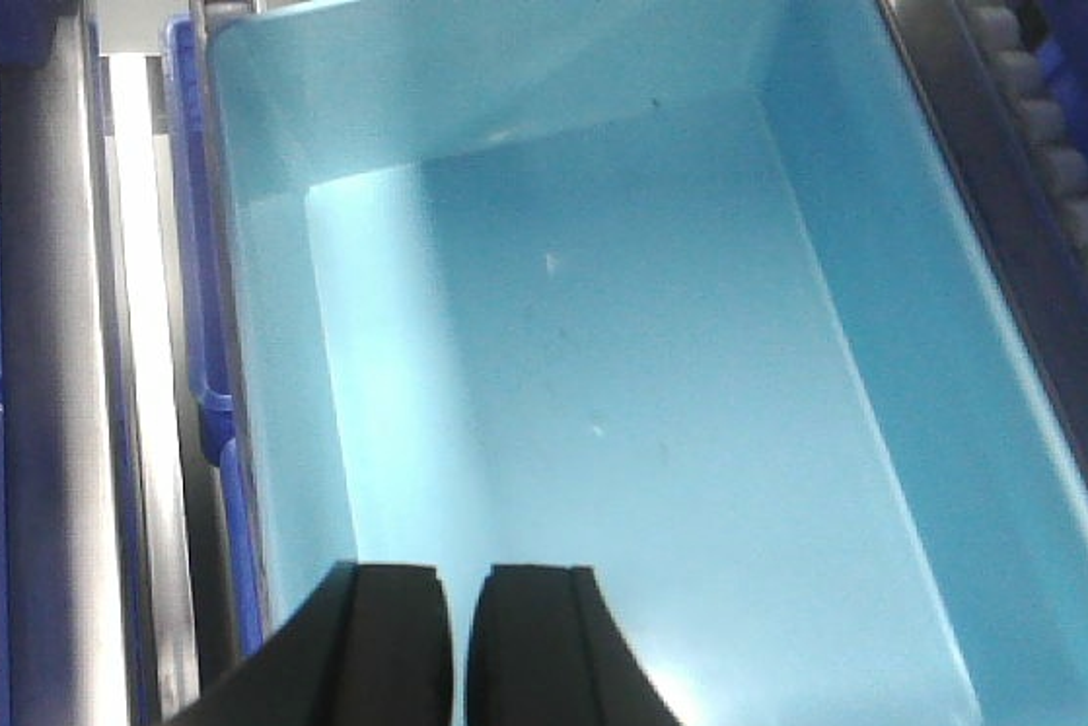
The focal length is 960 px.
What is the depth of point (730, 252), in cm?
39.8
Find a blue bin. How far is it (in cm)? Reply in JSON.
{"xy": [617, 287], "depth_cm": 39.5}
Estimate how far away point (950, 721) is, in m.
0.330
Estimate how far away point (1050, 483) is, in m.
0.282
